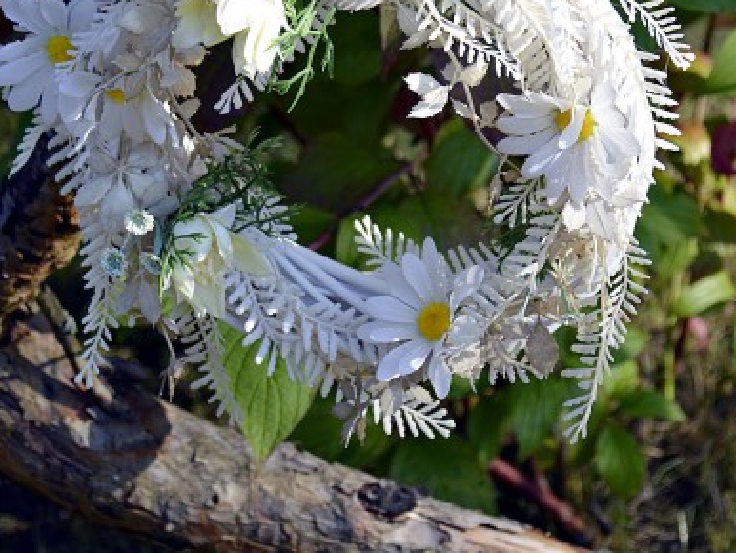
Range to the white floral wreath?
(1) 0.743 metres
(2) 0.403 metres
(3) 1.370 metres
(4) 2.525 metres
1
how big is the white artificial flower at (414, 317) lengthwise
(1) 0.098 metres
(2) 0.055 metres
2
Range to the white artificial flower at (414, 317)?
(1) 0.821 metres
(2) 0.228 metres
(3) 0.432 metres
(4) 0.120 metres
1
